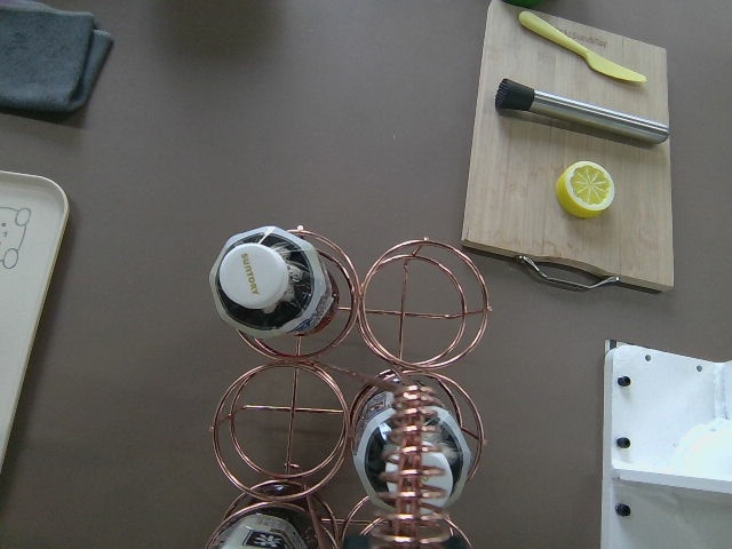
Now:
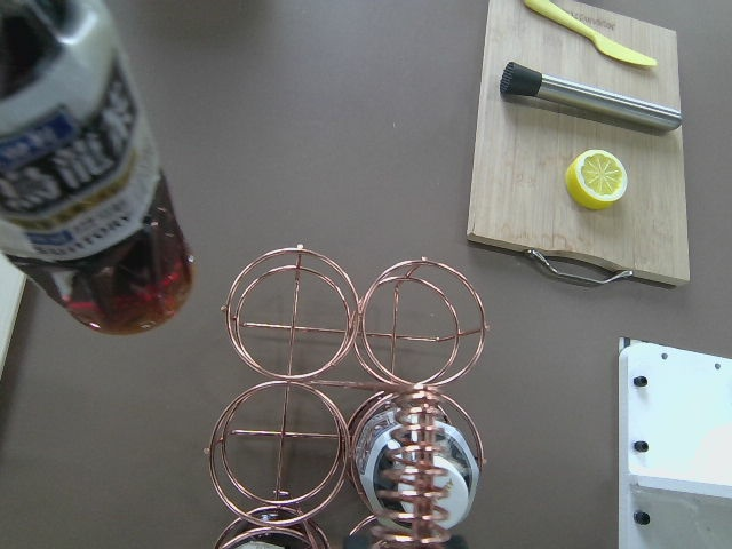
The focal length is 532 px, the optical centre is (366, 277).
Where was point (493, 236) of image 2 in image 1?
[486, 242]
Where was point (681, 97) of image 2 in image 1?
[669, 112]
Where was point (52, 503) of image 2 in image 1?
[70, 484]
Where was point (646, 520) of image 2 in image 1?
[627, 512]
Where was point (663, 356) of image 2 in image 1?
[647, 358]
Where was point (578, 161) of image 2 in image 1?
[568, 172]
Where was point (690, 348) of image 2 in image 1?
[673, 351]
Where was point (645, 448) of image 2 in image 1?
[627, 445]
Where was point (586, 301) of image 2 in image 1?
[574, 305]
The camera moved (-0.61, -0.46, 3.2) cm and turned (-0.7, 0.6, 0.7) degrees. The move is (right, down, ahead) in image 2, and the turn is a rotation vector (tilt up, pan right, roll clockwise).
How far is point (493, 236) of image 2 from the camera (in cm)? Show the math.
Same point in image 1: (486, 242)
Lens distortion: small
Without the rotation = (486, 242) rotated by (0.7, -0.6, -0.7) degrees = (480, 234)
Shift in x = 480 - 493 = -13 px
Pixels from centre = 480 - 366 = 114 px
Depth = (focal length * move right - pixels from centre * move ahead) / shift = (532 * (-0.61) - 114 * 3.2) / (-13) = (-324.52 - 364.8) / (-13) = -689.32 / (-13) = 53.0 cm
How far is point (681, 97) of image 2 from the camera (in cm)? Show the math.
Same point in image 1: (669, 112)
Lens distortion: small
Without the rotation = (669, 112) rotated by (0.7, -0.6, -0.7) degrees = (661, 102)
Shift in x = 661 - 681 = -20 px
Pixels from centre = 661 - 366 = 295 px
Depth = (focal length * move right - pixels from centre * move ahead) / shift = (532 * (-0.61) - 295 * 3.2) / (-20) = (-324.52 - 944) / (-20) = -1268.52 / (-20) = 63.4 cm
